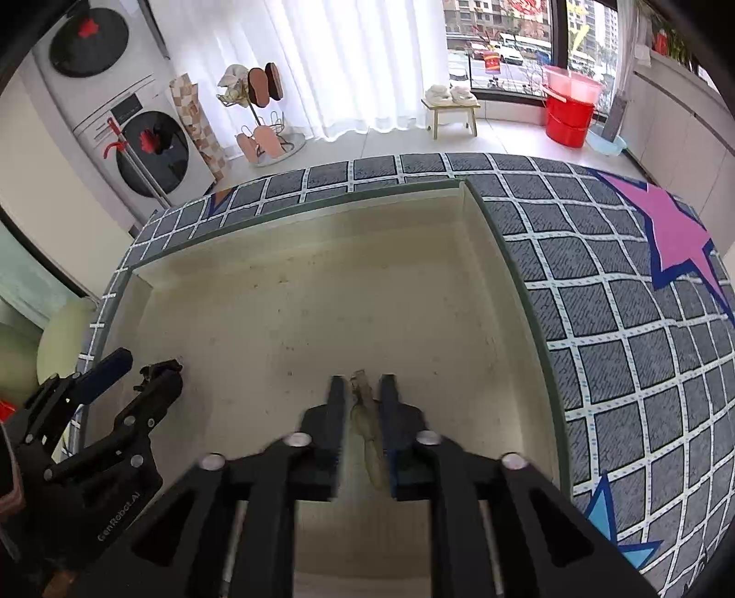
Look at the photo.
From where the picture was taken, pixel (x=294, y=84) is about 1170 mm away.
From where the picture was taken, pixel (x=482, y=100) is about 1199 mm away.
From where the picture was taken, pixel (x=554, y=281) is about 143 mm away.
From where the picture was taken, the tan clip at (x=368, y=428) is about 123 mm away.
